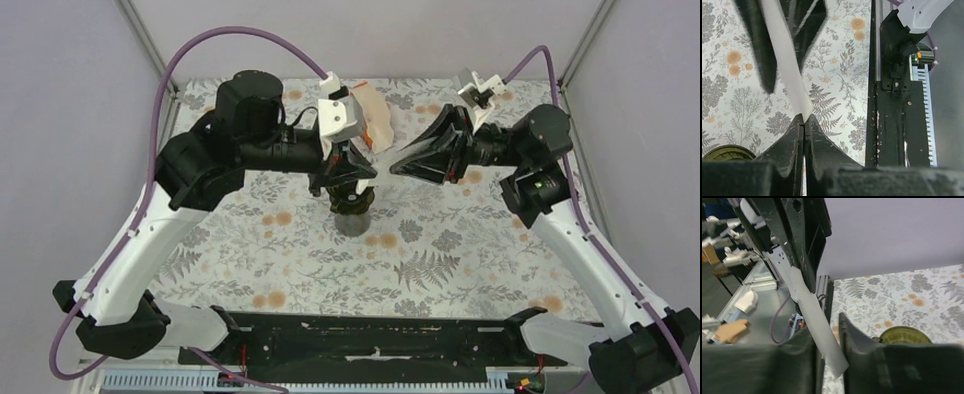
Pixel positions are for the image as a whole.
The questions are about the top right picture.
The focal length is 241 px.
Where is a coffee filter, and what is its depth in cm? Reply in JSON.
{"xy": [785, 66], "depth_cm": 14.7}
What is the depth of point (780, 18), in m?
0.154
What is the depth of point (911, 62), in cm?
61.5
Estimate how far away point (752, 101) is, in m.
0.603
